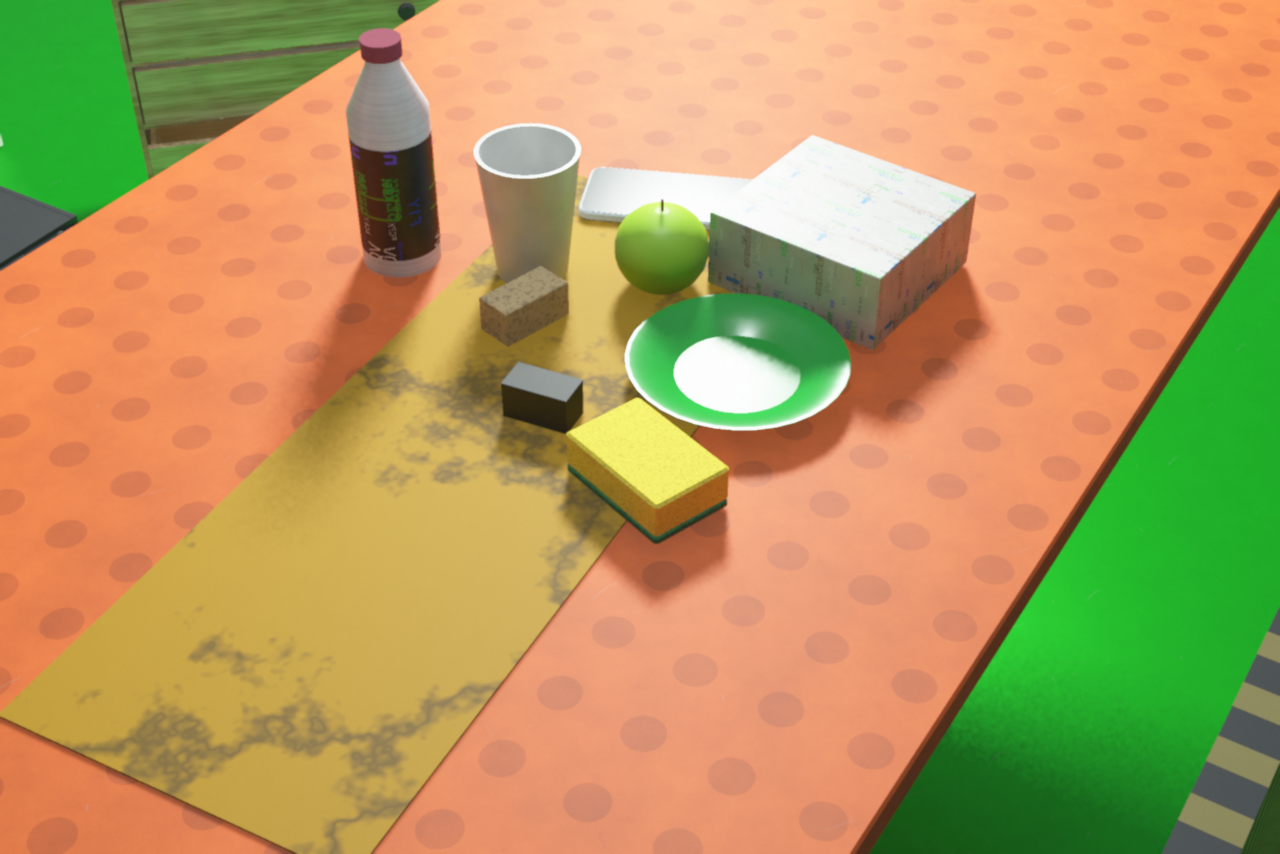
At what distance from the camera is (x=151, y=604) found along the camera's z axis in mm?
1049

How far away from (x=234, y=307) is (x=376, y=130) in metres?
0.18

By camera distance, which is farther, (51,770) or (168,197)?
(168,197)

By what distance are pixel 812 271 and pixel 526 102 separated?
16.23 inches

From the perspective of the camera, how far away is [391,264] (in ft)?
4.32

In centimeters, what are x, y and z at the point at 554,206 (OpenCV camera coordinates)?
(-6.3, -16.2, 126.1)

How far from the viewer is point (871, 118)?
4.978ft

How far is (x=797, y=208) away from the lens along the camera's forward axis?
4.200ft

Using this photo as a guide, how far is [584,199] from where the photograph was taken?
1394 mm

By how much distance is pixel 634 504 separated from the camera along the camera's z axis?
108.9 cm

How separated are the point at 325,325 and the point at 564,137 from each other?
22.7cm

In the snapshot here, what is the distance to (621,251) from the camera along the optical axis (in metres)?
1.28

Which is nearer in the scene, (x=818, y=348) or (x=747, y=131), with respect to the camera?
(x=818, y=348)

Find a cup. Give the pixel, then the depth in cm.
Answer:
[529,202], 125.0 cm

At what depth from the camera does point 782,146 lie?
1479mm

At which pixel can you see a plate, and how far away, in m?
(738,361), 1.233 m

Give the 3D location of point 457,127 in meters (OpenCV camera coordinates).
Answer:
(-0.160, -0.263, 1.504)

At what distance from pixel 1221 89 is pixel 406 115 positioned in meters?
0.77

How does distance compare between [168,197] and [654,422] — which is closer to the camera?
[654,422]
